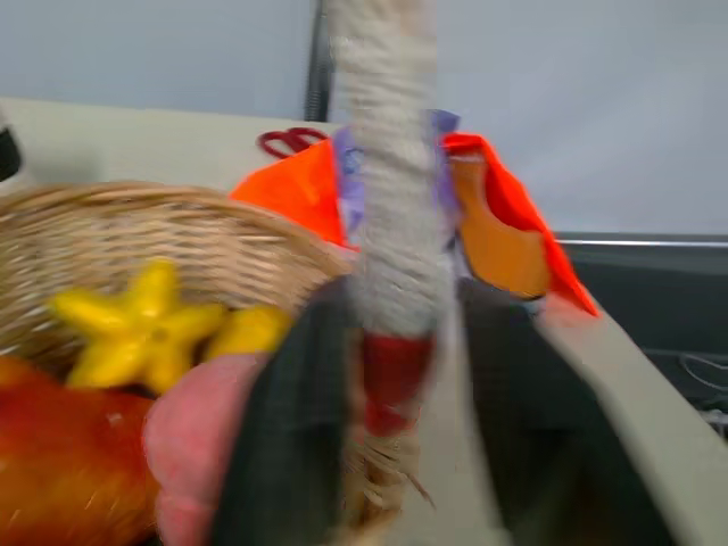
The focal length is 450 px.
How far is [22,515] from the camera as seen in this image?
12.8cm

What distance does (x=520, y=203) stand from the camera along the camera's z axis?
1.188 ft

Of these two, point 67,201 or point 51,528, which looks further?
point 67,201

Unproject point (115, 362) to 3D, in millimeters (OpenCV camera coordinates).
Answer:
(-91, 34, 167)

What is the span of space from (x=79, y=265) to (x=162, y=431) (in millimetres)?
132

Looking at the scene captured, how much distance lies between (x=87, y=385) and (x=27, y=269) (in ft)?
0.28

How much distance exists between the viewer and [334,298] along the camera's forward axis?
0.08m

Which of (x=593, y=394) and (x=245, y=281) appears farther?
(x=245, y=281)

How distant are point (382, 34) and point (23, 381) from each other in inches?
6.81

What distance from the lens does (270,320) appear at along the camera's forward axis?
20.0cm

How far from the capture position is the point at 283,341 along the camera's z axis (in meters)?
0.07

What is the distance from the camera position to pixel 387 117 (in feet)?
0.26

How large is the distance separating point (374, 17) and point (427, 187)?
0.098ft

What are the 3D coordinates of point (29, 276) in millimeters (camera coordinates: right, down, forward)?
(-154, 2, 207)

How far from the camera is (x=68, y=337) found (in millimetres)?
221

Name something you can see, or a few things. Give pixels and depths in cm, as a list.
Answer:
- basket handle [388,217]: 8.3 cm

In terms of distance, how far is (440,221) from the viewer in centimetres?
8.6

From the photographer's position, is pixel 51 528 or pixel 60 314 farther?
pixel 60 314
